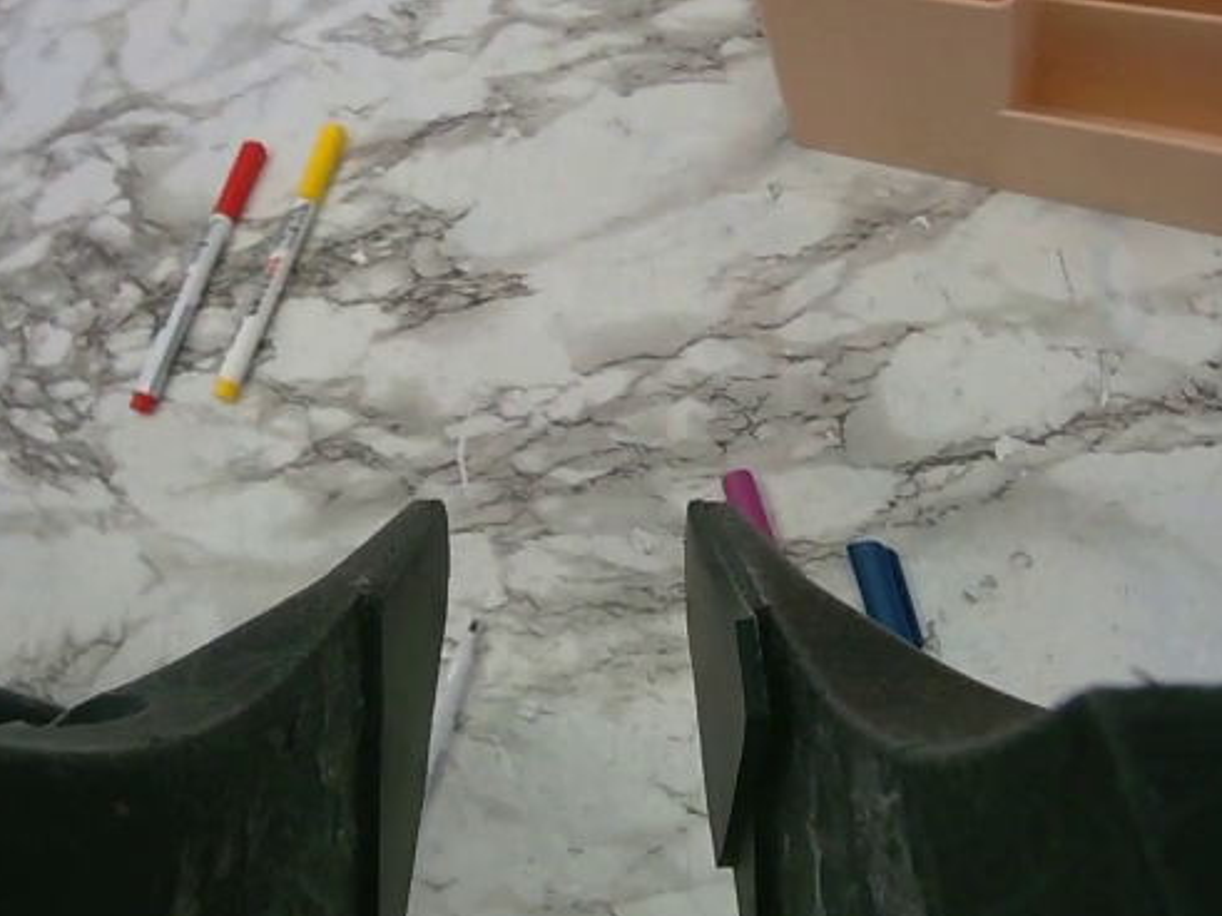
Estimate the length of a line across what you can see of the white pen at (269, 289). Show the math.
True size ≈ 14.0 cm
Edges: (222, 400), (339, 128)
Apparent size = √((339 − 222)² + (400 − 128)²) = 296 px
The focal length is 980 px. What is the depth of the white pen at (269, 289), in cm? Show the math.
Distance from the camera = focal length × true size / apparent size = 980 × 14.0 / 296 = 46.4 cm
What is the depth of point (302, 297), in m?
0.436
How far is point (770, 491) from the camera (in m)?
0.330
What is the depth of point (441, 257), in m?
0.419
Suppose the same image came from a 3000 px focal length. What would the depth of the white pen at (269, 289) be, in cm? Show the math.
Distance from the camera = focal length × true size / apparent size = 3000 × 14.0 / 296 = 141.9 cm
